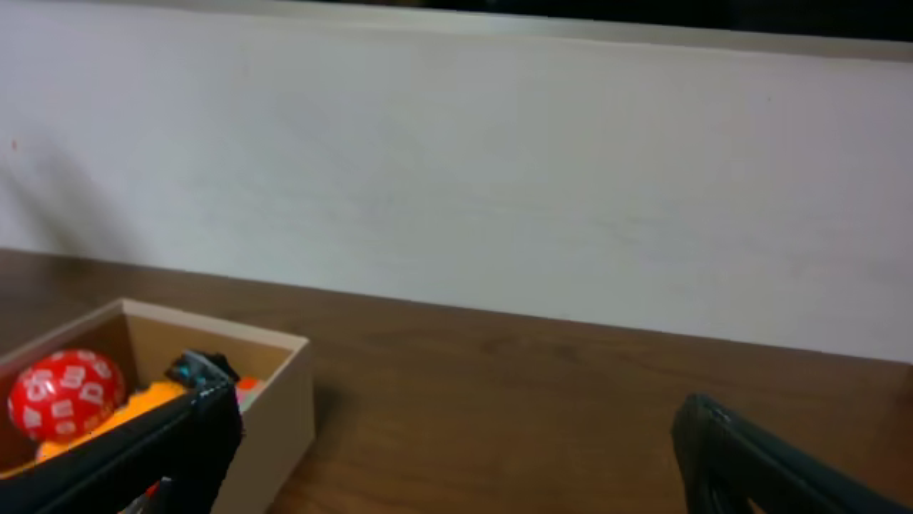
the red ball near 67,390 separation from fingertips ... 342 millimeters
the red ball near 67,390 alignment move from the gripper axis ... left by 261 millimeters, then down by 141 millimeters
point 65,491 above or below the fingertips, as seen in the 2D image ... below
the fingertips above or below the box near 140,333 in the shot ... below
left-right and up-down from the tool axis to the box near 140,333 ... left by 278 millimeters, then down by 160 millimeters
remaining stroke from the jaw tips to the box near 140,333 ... 267 millimeters
